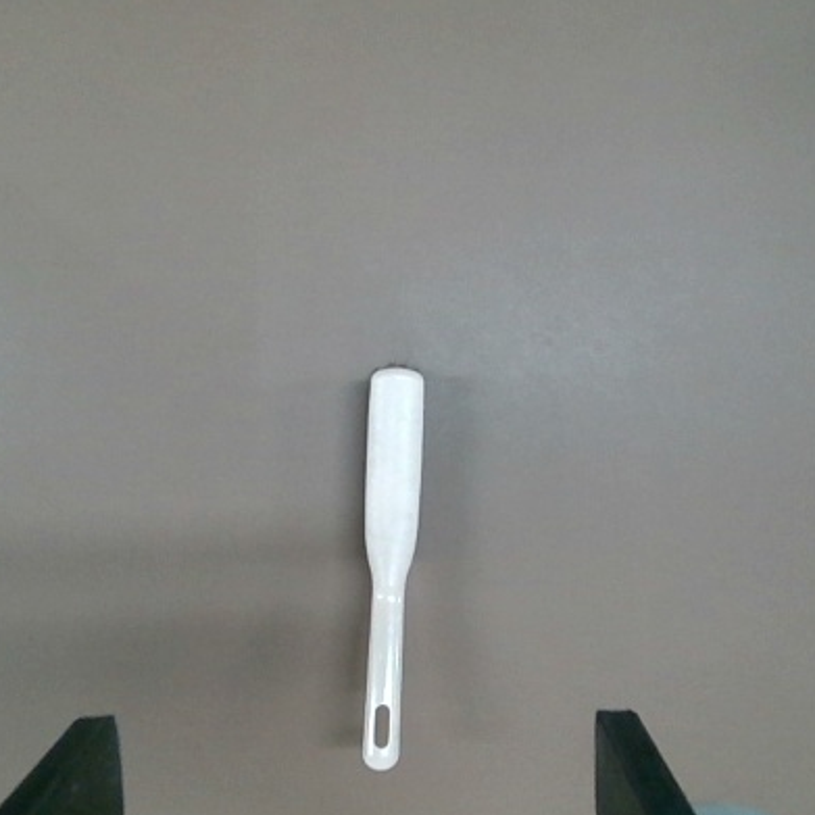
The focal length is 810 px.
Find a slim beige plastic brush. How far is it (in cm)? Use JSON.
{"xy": [388, 555], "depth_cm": 57.8}
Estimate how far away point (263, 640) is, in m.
0.626
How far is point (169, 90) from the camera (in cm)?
61.2
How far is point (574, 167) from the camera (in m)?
0.616
